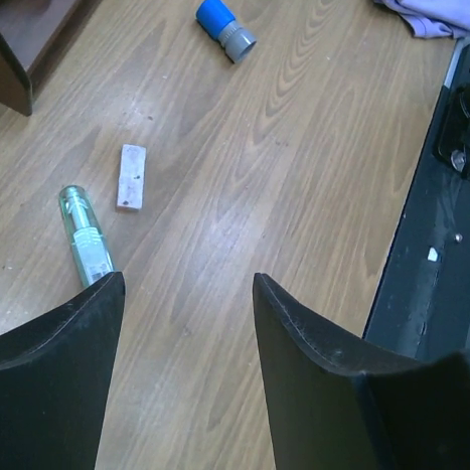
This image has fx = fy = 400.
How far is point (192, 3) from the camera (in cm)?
39.8
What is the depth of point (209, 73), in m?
0.39
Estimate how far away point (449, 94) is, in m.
0.51
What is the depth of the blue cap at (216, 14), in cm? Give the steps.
Real size: about 2.8 cm
Endpoints: (202, 26), (226, 7)
Size in pixels = sqrt((226 - 202)^2 + (26 - 7)^2) = 31 px
Depth = focal length * real size / size in pixels = 400 * 2.8 / 31 = 36.1 cm
